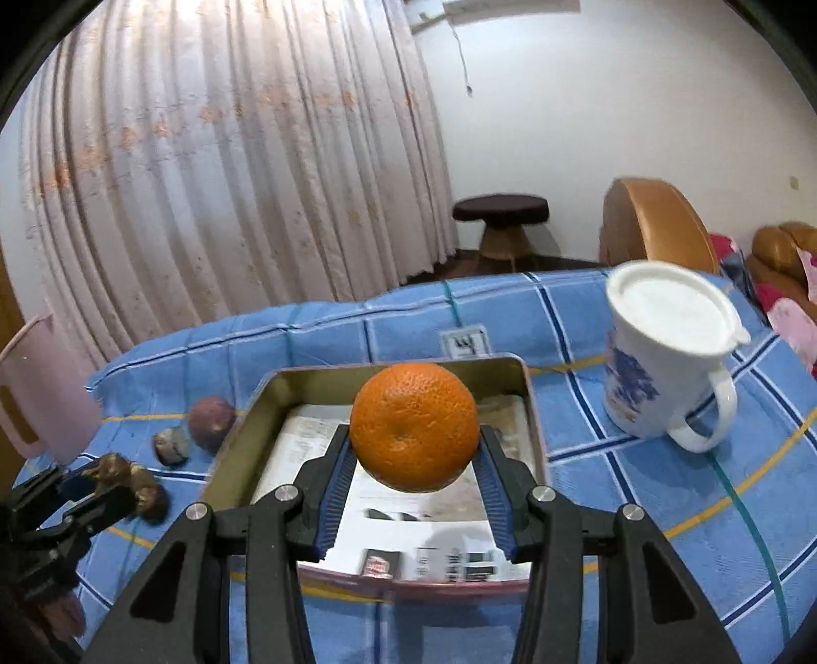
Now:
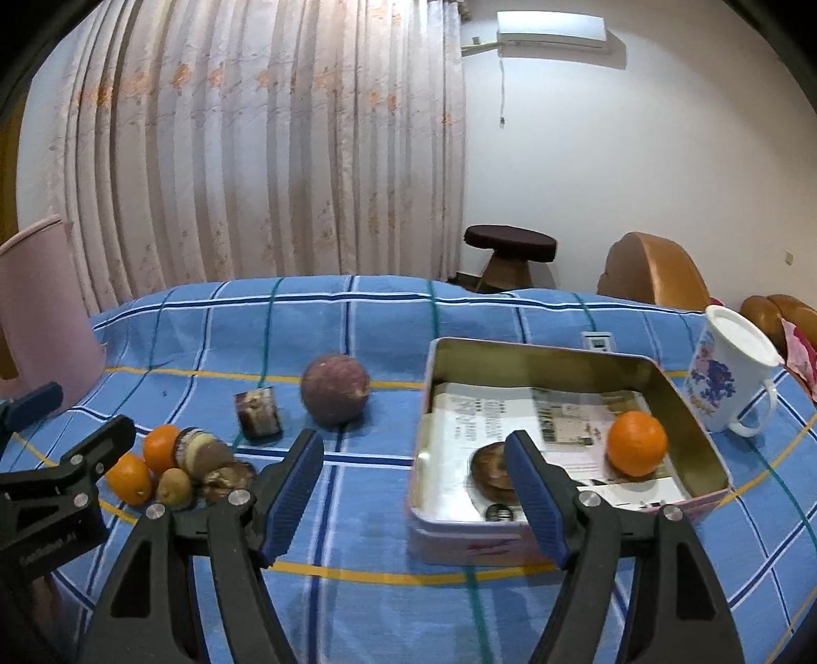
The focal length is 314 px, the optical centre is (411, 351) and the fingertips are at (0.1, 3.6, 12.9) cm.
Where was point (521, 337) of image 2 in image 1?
[366, 353]
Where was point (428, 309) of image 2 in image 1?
[283, 340]
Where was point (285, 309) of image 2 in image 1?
[194, 357]
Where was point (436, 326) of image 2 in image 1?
[290, 354]
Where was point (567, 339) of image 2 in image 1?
[419, 346]
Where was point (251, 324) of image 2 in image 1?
[176, 372]
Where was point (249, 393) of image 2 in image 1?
[160, 433]
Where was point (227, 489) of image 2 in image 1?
[142, 502]
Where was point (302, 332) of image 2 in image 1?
[205, 375]
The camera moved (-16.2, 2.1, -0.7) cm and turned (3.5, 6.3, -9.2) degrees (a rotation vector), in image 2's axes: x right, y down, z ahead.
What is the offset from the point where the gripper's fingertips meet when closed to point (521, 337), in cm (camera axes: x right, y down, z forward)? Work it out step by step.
Same point in image 1: (366, 353)
Lens distortion: small
With the camera's turn undone = (366, 353) rotated by (-3.5, -6.3, 9.2) degrees = (329, 362)
Disparity in x = 329 - 521 = -192 px
Pixels from centre = 329 - 411 = -82 px
Depth = (focal length × move right - pixels from centre × move ahead) / disparity = (314 × (-16.2) - (-82) × (-0.7)) / (-192) = (-5086.8 - 57.4) / (-192) = -5144.2 / (-192) = 26.8 cm
Right of the camera ≈ 9.7 cm
Down from the camera ≈ -1.3 cm
Offset = (right, down, depth) - fingertips = (9.7, -1.3, 26.8) - (0.1, 3.6, 12.9) = (9.6, -4.9, 13.9) cm
Would closing now pinch that exact spot? no
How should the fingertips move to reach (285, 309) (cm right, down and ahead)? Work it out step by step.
Same point in image 1: (194, 357)
Lens distortion: too large to triangulate
Estimated depth ≈ 27.7 cm
Right of the camera ≈ -11.9 cm
Down from the camera ≈ -4.0 cm
Offset = (right, down, depth) - fingertips = (-11.9, -4.0, 27.7) - (0.1, 3.6, 12.9) = (-12.0, -7.6, 14.8) cm
Would closing now pinch that exact spot? no
